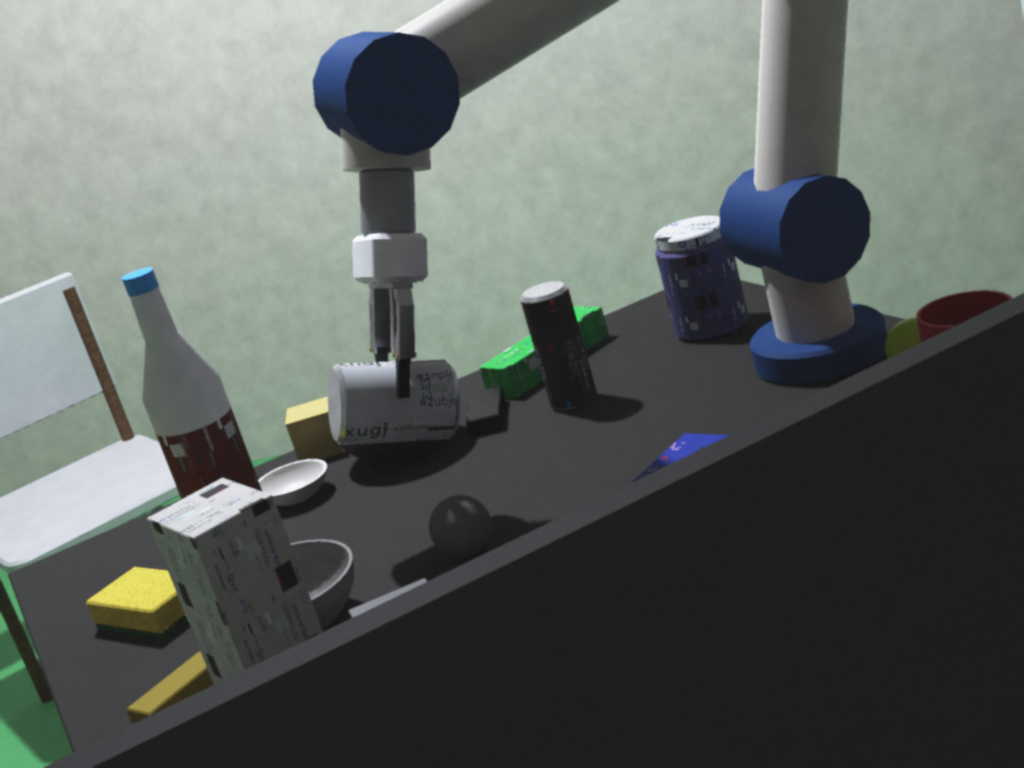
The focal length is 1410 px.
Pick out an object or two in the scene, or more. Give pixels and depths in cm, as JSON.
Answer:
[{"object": "ball", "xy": [460, 526], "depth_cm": 124.0}]

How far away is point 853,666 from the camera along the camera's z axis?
793 millimetres

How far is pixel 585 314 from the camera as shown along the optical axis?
1698 millimetres

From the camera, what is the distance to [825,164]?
1376 millimetres

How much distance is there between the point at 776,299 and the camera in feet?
4.694

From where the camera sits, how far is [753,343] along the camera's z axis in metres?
1.469

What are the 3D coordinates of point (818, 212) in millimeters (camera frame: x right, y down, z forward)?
(296, -165, 1364)

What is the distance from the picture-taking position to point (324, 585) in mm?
1267

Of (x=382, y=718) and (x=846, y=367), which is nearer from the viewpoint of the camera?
(x=382, y=718)

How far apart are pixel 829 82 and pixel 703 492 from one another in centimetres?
74.9

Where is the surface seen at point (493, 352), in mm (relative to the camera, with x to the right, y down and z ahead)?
(-51, -88, 3929)

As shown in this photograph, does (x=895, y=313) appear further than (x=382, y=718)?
Yes

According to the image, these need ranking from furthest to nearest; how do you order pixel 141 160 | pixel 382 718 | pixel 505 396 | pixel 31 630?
pixel 141 160 > pixel 505 396 > pixel 31 630 > pixel 382 718

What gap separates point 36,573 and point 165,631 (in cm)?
30.3

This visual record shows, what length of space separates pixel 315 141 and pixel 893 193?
1.515 meters

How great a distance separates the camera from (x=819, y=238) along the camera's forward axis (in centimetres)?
137.2

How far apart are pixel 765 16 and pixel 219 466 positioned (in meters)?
0.680

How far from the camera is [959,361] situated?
30.78 inches
